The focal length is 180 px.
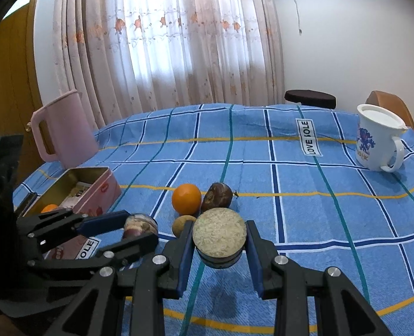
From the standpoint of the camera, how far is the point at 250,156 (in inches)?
12.01

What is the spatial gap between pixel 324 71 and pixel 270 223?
2.433 meters

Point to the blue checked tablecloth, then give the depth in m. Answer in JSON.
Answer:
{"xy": [303, 212], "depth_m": 0.178}

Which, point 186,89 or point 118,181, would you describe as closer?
point 118,181

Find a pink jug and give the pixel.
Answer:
(63, 130)

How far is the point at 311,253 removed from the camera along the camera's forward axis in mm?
132

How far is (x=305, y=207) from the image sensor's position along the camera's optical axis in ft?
0.599

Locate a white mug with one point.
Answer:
(377, 144)

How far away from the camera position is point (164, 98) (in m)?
1.258

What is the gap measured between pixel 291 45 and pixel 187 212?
8.434ft

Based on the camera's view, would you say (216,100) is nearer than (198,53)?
No

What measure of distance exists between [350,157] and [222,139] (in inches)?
10.31

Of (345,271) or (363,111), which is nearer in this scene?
(345,271)

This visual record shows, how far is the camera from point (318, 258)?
0.409ft

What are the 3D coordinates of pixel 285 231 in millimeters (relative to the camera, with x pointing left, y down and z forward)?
(-80, 64, 162)

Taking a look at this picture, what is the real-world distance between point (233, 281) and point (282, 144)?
26.4cm

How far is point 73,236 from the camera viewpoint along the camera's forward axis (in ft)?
0.413

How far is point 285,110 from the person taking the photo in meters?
0.344

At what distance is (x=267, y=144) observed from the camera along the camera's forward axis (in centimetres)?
32.5

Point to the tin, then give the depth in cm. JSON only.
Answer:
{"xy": [98, 188], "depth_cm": 22.8}

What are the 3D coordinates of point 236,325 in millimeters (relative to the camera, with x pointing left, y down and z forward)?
(-21, 119, 95)
